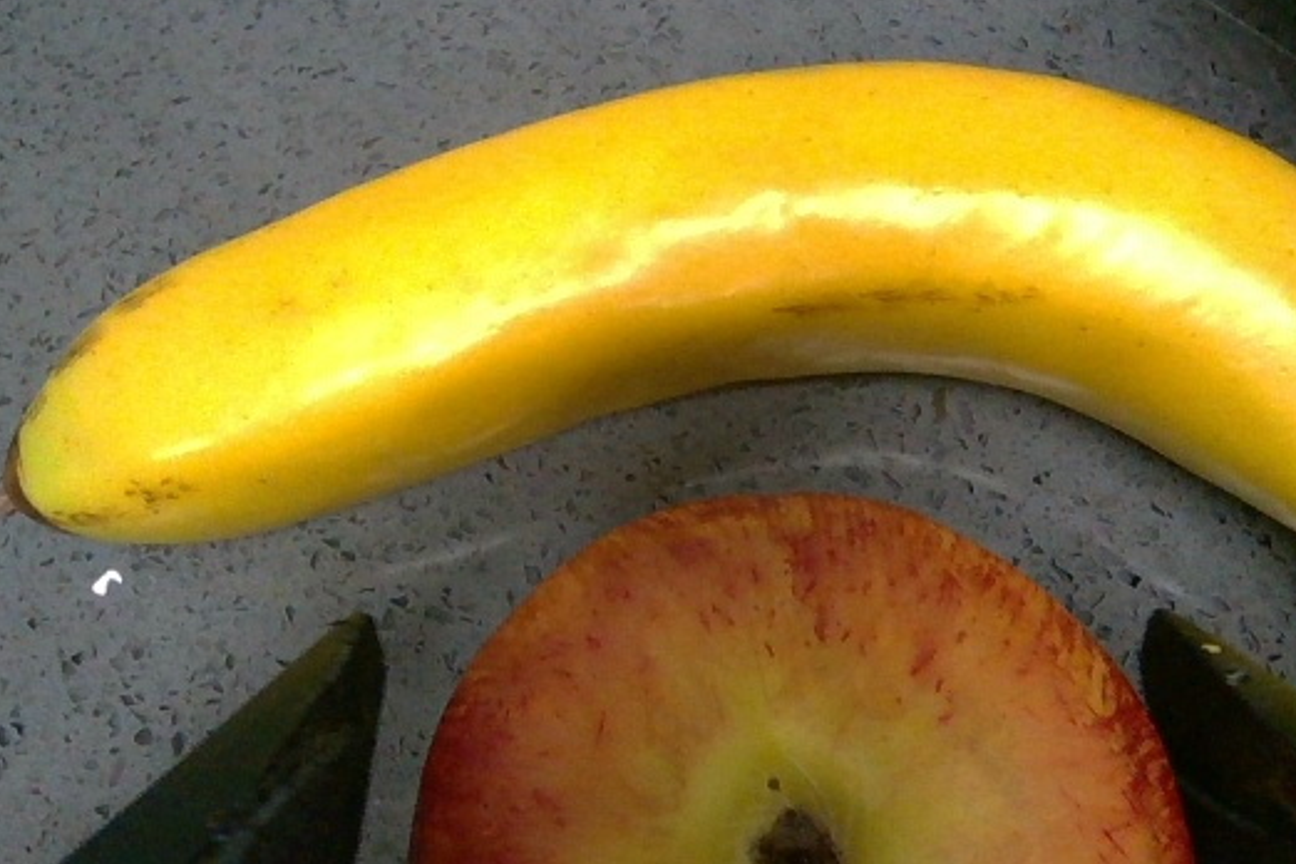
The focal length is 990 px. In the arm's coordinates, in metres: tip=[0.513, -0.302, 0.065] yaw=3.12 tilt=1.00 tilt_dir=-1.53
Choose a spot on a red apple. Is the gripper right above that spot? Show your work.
Red apple: at (805, 783)
Spot straight below the gripper: (741, 630)
Offset right in the image ~ 0.003 m
Offset up in the image ~ -0.018 m
Image right, in the arm's axes = (cos(yaw), sin(yaw)) = (cos(3.12), sin(3.12)) = (-1.000, 0.022)
Image up, in the arm's axes = (-sin(yaw), cos(yaw)) = (-0.022, -1.000)
Move = offset right * image right + offset up * image up = 0.003 * (-1.000, 0.022) + (-0.018) * (-0.022, -1.000) = (-0.003, 0.018) m
Goal = tip + move = (0.513, -0.302) + (-0.003, 0.018) = (0.510, -0.284) m
Length of the move = sqrt((-0.003)**2 + 0.018**2) = 0.018 m
Lined up (within 0.02 m)? 0.018 < 0.02, so yes
